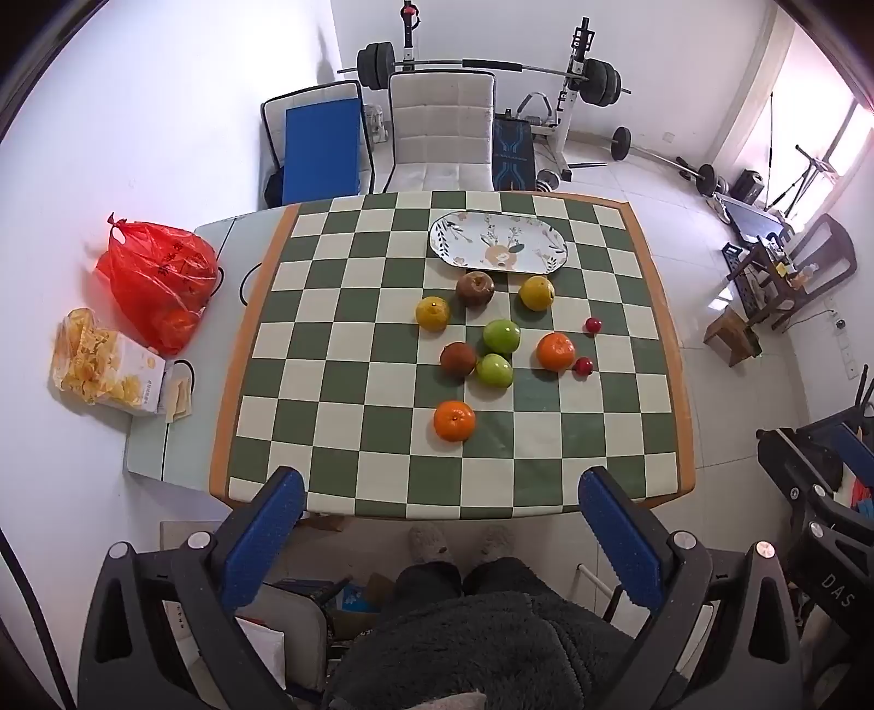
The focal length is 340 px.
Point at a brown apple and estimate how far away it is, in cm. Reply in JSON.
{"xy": [474, 289], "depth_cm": 55.0}
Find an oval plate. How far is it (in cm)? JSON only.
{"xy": [471, 240], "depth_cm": 64.9}
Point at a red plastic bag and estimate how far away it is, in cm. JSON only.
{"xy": [162, 272], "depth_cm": 47.9}
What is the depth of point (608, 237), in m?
0.669
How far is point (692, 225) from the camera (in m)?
1.721
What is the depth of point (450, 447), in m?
0.512
